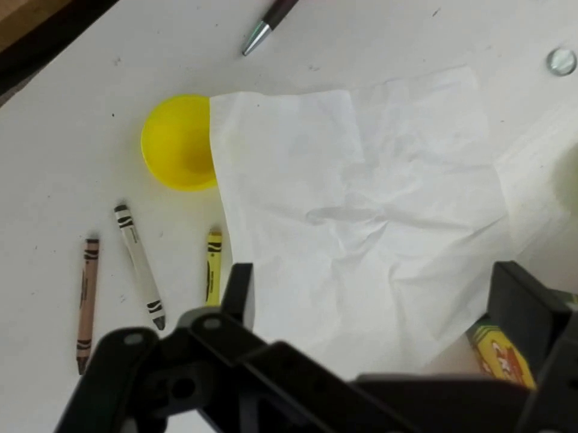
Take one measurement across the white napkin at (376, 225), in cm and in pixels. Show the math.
Physical span ≈ 18.7 cm
Endpoints: (230, 242), (505, 210)
Span in the image = sqrt((505 - 230)^2 + (242 - 210)^2) = 277 px
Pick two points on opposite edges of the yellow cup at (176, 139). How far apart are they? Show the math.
Physical span ≈ 5.8 cm
Endpoints: (173, 97), (180, 190)
Span in the image = sqrt((180 - 173)^2 + (190 - 97)^2) = 93 px
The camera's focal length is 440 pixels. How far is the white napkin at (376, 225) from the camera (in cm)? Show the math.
Depth = focal length * physical span / span in the image = 440 * 18.7 / 277 = 29.7 cm
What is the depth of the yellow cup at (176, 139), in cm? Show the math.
Depth = focal length * physical span / span in the image = 440 * 5.8 / 93 = 27.4 cm
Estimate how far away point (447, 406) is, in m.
0.09
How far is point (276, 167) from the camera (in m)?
0.30
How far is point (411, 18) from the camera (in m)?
0.30
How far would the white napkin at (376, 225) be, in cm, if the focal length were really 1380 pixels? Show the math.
Depth = focal length * physical span / span in the image = 1380 * 18.7 / 277 = 93.2 cm
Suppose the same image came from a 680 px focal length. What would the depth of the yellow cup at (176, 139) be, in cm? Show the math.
Depth = focal length * physical span / span in the image = 680 * 5.8 / 93 = 42.4 cm
